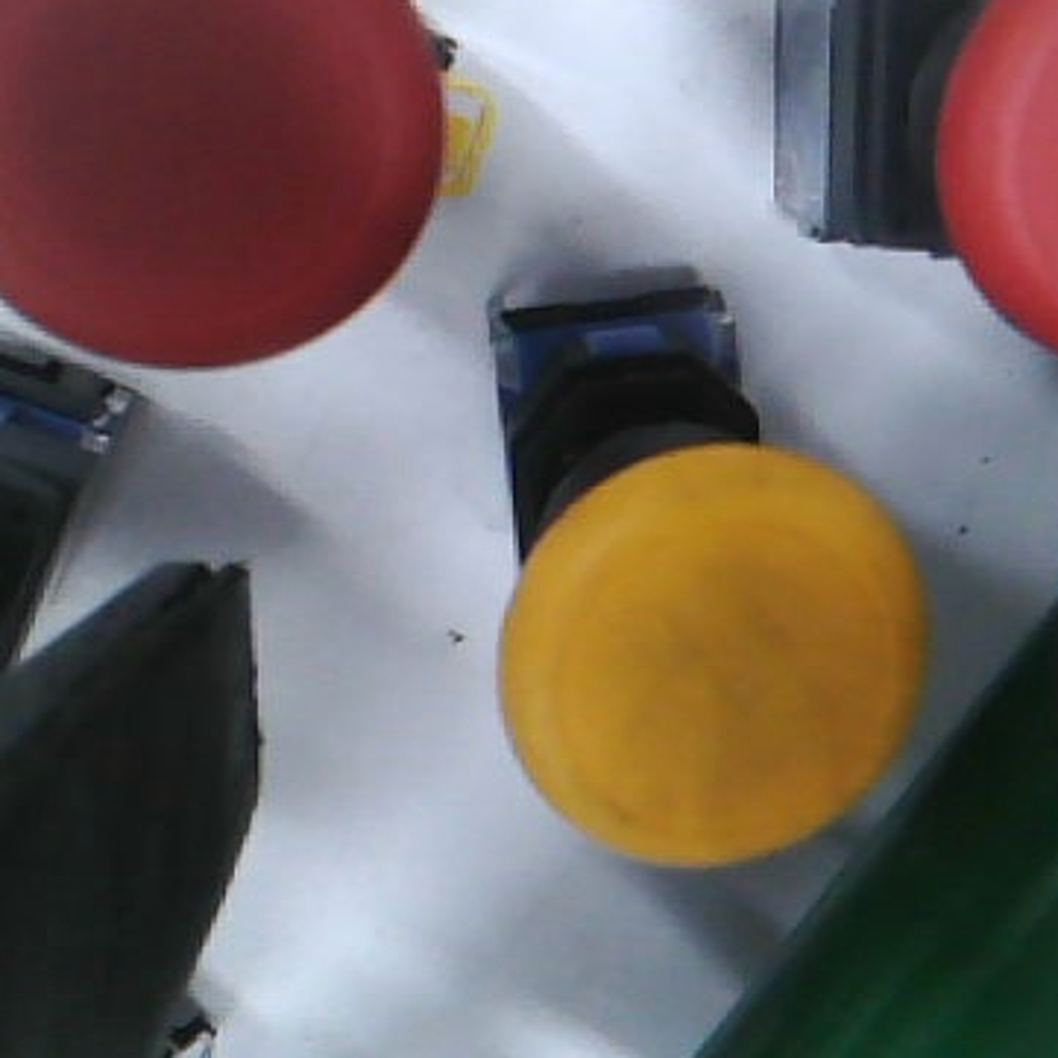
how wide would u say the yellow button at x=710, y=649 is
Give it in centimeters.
3.7 cm
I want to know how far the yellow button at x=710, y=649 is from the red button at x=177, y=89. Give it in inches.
2.4 in
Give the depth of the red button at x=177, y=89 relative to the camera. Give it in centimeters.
10.5 cm
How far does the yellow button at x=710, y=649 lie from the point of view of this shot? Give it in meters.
0.122 m
